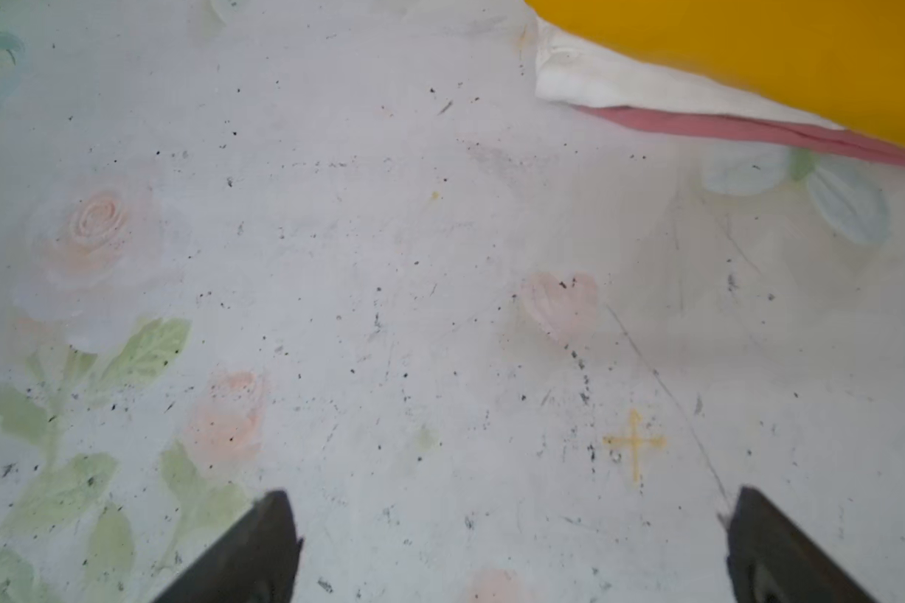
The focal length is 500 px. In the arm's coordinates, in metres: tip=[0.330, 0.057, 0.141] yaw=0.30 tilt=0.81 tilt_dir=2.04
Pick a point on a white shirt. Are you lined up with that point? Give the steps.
White shirt: at (614, 76)
Where the gripper would land, going straight down: (560, 456)
Gap right in the picture ≈ 0.034 m
Gap up in the picture ≈ 0.161 m
Picture right, in the arm's axes = (cos(yaw), sin(yaw)) = (cos(0.30), sin(0.30)) = (0.955, 0.296)
Picture up, in the arm's axes = (-sin(yaw), cos(yaw)) = (-0.296, 0.955)
Move = gap right × picture right + gap up × picture up = 0.034 × (0.955, 0.296) + 0.161 × (-0.296, 0.955) = (-0.015, 0.164) m
Goal = tip + move = (0.330, 0.057) + (-0.015, 0.164) = (0.315, 0.221) m
Distance to move = √((-0.015)² + 0.164²) = 0.165 m
Lined up (within 0.02 m)? 0.165 ≥ 0.02, so no
